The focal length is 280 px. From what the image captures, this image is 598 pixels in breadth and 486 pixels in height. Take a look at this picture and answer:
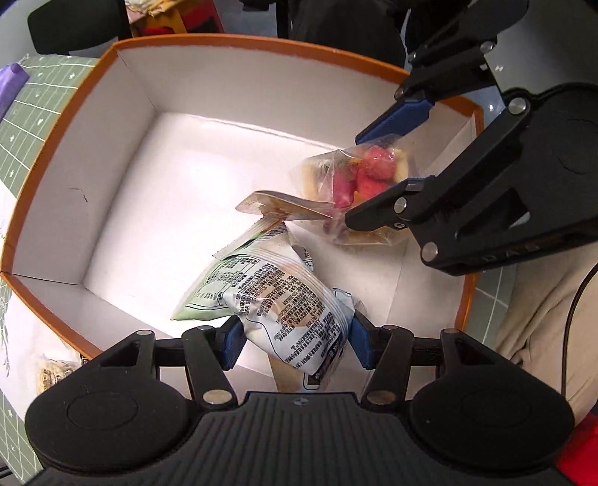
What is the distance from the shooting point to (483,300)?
212 mm

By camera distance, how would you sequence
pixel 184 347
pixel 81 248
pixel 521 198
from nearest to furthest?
pixel 521 198
pixel 184 347
pixel 81 248

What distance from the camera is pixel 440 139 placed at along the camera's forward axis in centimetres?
17.9

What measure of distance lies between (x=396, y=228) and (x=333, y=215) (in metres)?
0.04

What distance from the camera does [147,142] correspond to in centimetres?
23.7

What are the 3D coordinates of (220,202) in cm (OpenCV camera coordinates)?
(-6.7, -4.0, 22.6)

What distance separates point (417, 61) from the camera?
13.1 centimetres

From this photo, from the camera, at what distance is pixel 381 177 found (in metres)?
0.16

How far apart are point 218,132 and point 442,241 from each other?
220 millimetres

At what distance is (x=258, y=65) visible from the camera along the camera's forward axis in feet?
0.55

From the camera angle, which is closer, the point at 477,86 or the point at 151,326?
the point at 477,86

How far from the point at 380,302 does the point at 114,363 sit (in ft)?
0.61

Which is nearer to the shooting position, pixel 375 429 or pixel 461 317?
pixel 375 429

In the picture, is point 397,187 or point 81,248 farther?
point 81,248

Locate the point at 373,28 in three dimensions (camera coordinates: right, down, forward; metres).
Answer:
(0.140, -0.421, 0.391)

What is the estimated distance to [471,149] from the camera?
80 millimetres

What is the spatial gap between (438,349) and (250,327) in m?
0.08

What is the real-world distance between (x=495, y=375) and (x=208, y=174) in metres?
0.24

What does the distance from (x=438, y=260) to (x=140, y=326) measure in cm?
21.2

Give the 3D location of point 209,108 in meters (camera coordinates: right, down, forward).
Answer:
(-0.087, -0.136, 0.234)

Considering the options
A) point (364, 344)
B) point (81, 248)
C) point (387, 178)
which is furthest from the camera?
point (81, 248)

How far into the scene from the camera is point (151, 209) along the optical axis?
224mm

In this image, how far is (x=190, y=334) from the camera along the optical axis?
0.317 ft
